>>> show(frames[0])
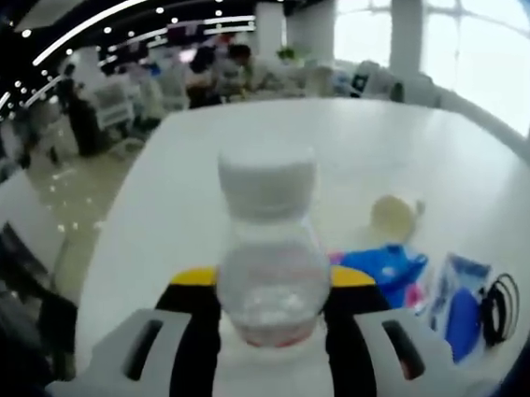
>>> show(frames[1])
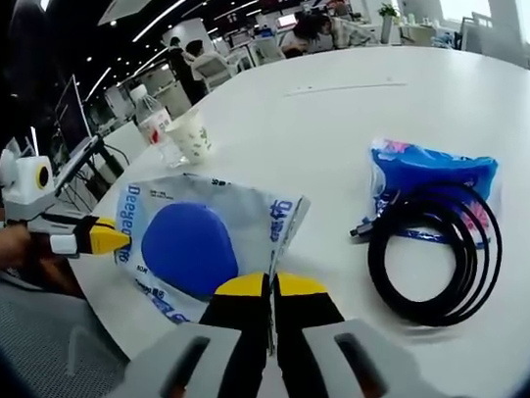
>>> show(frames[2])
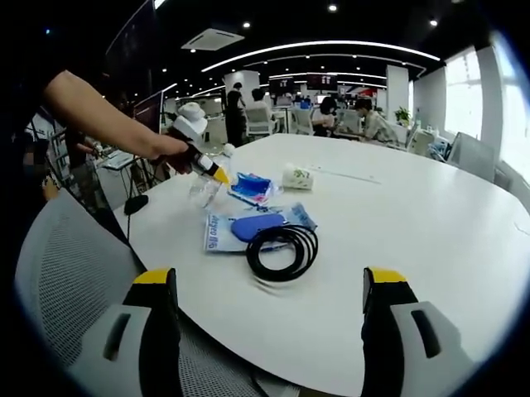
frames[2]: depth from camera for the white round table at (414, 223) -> 0.31m
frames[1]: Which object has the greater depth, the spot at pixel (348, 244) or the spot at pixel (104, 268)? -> the spot at pixel (104, 268)
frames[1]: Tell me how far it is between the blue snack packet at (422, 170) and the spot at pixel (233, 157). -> 0.27m
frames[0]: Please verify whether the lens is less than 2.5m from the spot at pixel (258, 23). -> nope
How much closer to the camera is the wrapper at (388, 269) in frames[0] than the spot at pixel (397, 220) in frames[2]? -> 0.16m
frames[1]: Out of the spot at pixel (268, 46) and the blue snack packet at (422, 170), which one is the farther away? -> the spot at pixel (268, 46)
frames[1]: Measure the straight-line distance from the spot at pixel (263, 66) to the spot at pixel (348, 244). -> 1.08m
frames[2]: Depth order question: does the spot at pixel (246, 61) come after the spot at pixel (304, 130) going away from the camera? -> yep
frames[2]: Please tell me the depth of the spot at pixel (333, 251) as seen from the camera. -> 0.29m
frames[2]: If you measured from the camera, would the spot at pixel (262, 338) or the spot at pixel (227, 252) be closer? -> the spot at pixel (262, 338)
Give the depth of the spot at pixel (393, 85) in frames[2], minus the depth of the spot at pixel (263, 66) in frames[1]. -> 2.50m
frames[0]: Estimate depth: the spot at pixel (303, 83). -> 2.69m
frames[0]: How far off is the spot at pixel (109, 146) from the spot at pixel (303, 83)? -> 3.24m
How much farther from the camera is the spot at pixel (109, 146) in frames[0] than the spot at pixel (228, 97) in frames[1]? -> 1.67m
